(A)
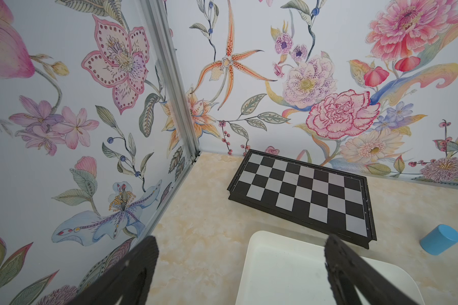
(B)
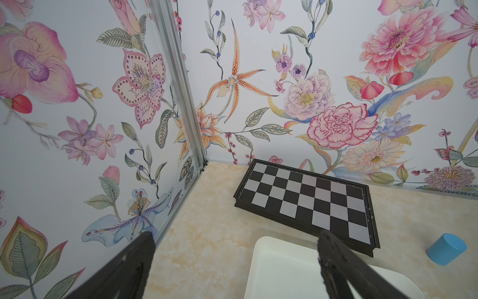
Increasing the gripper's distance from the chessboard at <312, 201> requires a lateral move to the left.
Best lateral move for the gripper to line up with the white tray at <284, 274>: right.
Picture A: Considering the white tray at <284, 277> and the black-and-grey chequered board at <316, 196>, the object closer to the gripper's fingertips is the white tray.
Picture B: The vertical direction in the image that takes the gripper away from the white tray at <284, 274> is up.
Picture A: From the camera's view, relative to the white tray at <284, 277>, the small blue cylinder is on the right.
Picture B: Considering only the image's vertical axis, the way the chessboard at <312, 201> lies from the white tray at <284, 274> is up.
